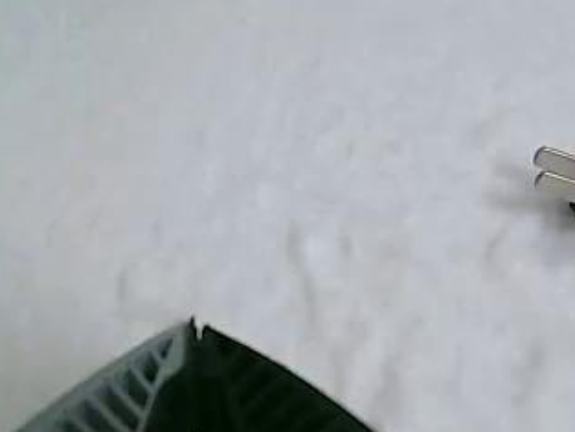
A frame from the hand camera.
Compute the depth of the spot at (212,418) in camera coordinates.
12.1 cm
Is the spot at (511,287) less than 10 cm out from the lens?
no
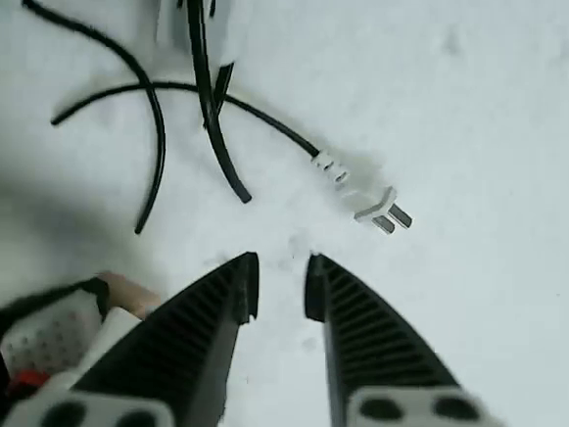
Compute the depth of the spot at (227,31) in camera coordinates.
17.5 cm
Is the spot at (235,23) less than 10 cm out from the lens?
no
